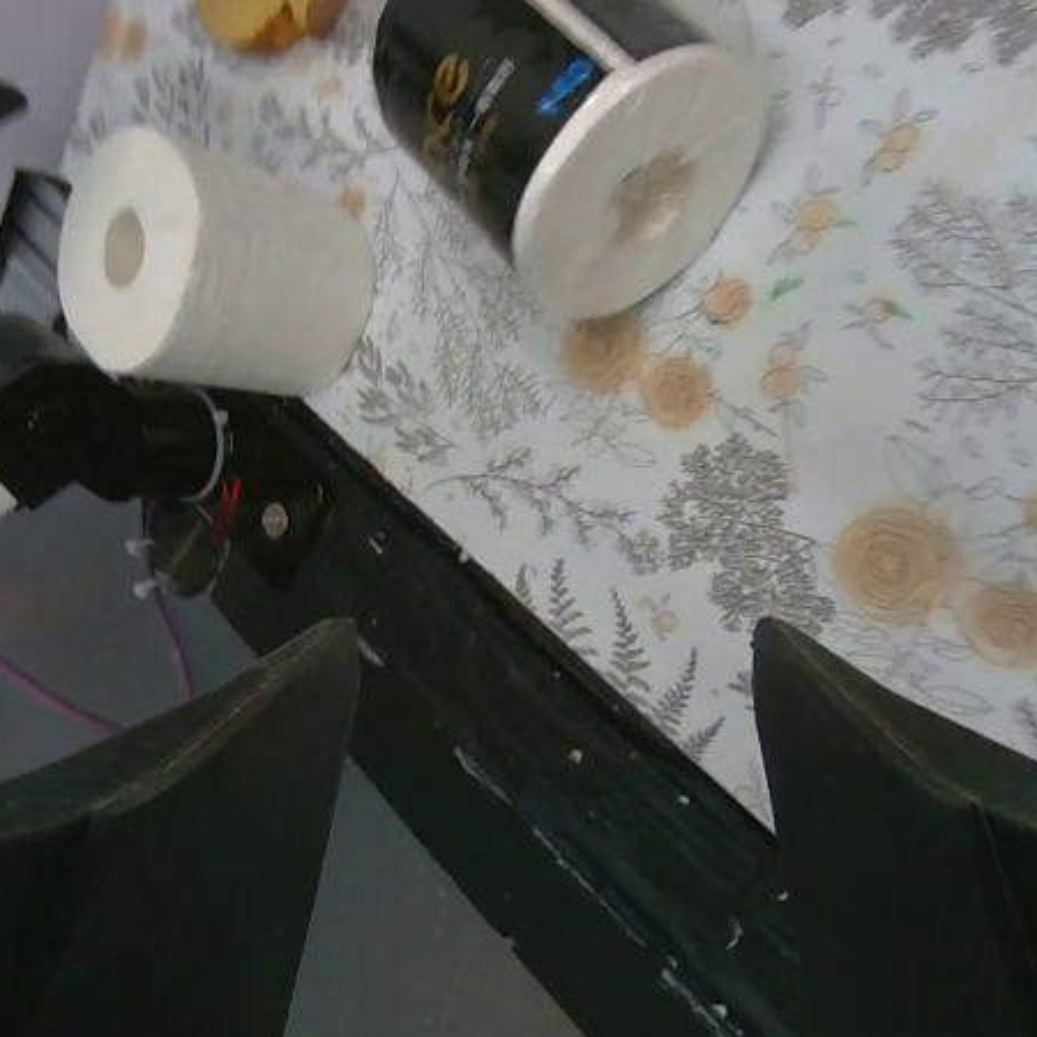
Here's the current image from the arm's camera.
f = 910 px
1. Edge to edge, how wide is the plain white paper towel roll at column 208, row 273?
A. 6.7 cm
B. 10.1 cm
B
2. What length does the plain white paper towel roll at column 208, row 273 have?
A. 7.6 cm
B. 27.4 cm
C. 14.4 cm
C
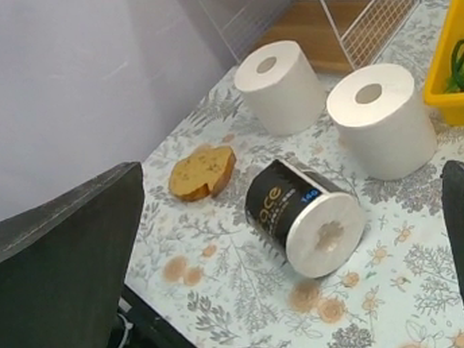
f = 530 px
3. Edge to edge, how wide is the carried roll at column 305, row 217?
A. 2.6 cm
B. 4.9 cm
C. 1.4 cm
D. 9.3 cm
D
4. What length does the white roll at column 378, row 112 have?
A. 8.7 cm
B. 14.2 cm
B
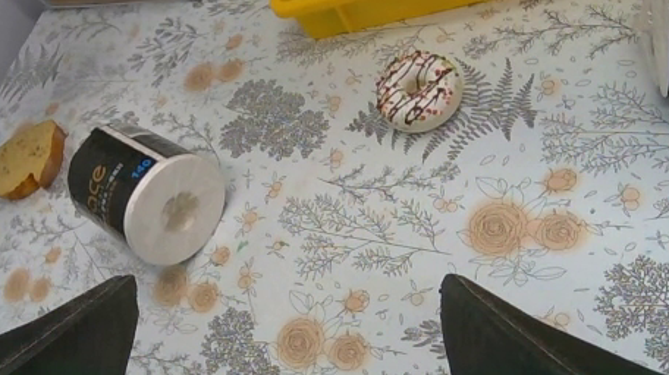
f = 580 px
5. Edge to edge, how wide is the white donut at column 420, row 84?
A. 6.6 cm
B. 3.1 cm
C. 14.1 cm
A
